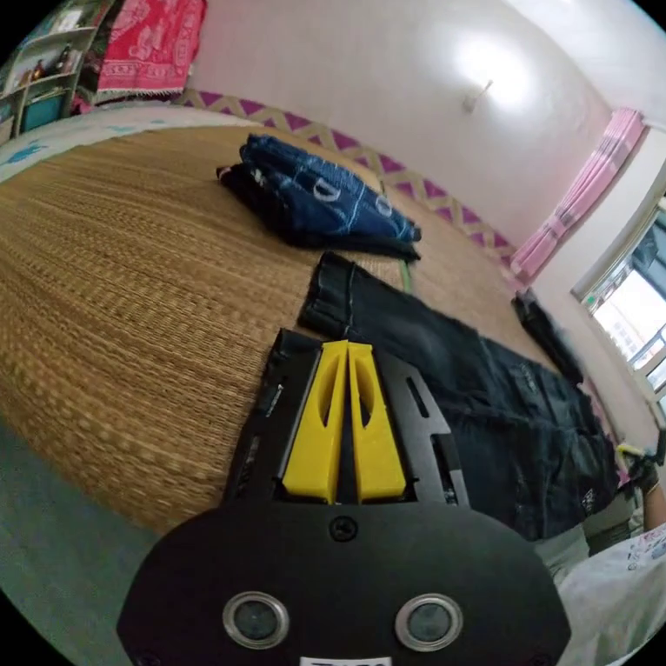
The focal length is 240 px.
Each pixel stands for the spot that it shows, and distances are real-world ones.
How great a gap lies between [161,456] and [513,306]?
1.271m

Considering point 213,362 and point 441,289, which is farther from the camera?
point 441,289

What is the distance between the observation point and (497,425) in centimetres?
32.2

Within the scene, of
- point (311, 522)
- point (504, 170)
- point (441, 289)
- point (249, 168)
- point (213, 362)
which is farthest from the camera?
point (504, 170)

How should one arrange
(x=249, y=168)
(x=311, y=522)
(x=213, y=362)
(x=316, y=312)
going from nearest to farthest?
(x=311, y=522) → (x=213, y=362) → (x=316, y=312) → (x=249, y=168)

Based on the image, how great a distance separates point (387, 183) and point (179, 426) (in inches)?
82.26

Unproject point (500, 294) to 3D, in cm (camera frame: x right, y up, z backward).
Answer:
(78.5, 18.9, -98.6)

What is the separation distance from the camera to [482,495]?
0.756ft

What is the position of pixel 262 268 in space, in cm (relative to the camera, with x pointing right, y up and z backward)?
(-9.6, 8.7, -31.9)

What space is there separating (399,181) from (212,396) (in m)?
2.353

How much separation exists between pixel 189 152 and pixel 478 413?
959mm

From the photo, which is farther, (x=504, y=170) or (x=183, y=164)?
(x=504, y=170)

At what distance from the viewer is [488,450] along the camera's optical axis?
283 millimetres

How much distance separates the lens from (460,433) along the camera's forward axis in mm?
282

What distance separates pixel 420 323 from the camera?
0.392 meters

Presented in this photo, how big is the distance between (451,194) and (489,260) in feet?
2.643

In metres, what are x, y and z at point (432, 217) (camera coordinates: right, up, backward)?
(0.699, 0.832, -1.563)

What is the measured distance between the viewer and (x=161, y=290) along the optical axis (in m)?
0.225

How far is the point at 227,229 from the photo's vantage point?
346 mm

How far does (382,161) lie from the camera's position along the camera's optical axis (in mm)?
1839

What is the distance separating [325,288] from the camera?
0.317 m

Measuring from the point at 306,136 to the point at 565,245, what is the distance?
8.428 feet

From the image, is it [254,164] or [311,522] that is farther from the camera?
[254,164]
